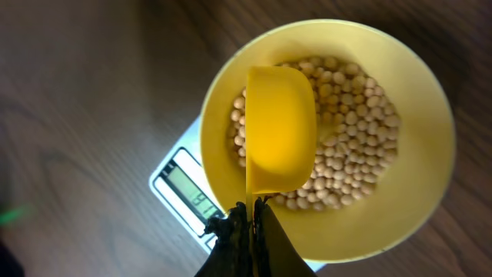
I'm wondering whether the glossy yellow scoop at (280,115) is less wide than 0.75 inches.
no
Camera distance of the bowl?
approximately 5.4 inches
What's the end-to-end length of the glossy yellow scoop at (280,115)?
approximately 2.1 inches
